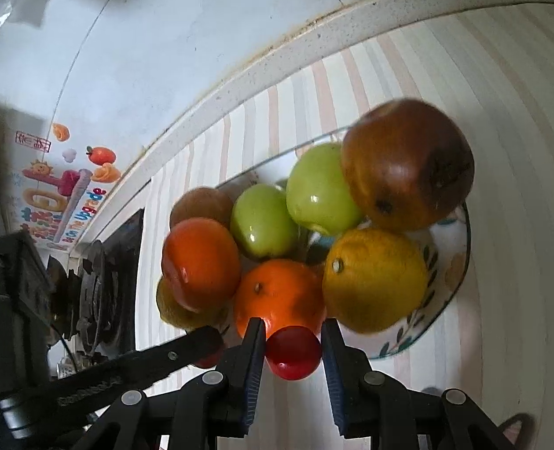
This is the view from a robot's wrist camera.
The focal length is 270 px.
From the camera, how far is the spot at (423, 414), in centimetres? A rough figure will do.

5

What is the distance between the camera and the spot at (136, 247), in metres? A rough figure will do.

0.44

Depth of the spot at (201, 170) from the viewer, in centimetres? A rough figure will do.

36

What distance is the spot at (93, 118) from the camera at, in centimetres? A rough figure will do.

33

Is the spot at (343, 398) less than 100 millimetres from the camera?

yes

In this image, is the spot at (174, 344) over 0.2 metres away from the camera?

no

